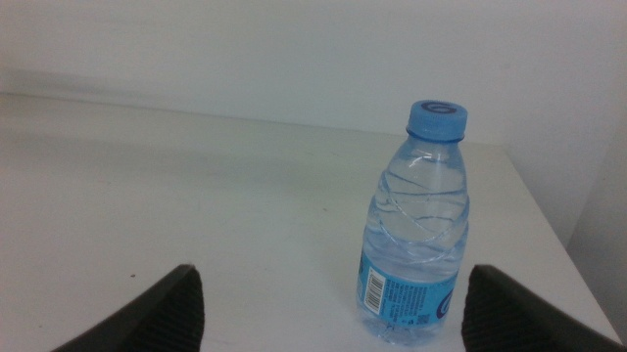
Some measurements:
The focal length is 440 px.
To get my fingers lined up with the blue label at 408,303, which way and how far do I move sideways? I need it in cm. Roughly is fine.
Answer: Should be 5cm to the right.
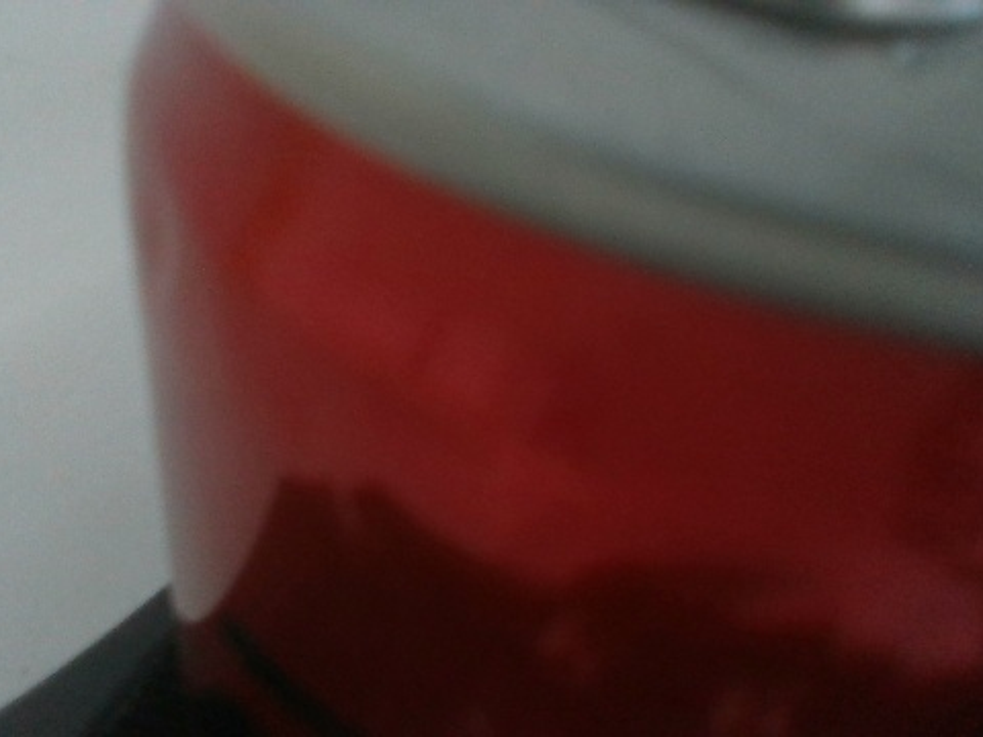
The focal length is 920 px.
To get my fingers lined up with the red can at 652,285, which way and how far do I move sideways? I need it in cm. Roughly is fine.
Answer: Should be 5cm to the right.
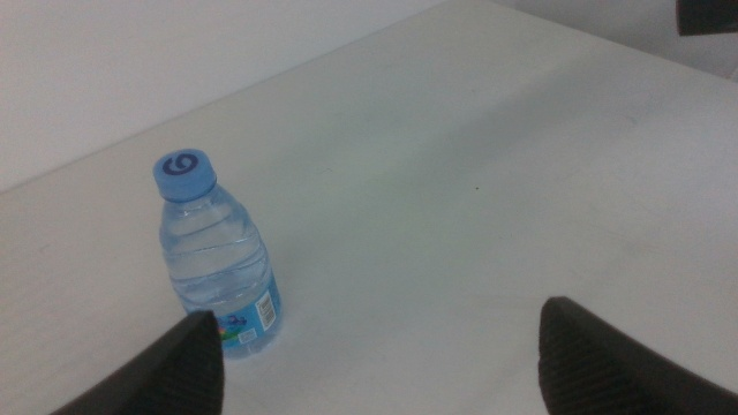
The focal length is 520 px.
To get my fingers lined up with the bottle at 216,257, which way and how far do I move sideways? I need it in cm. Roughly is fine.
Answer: Should be 10cm to the left.
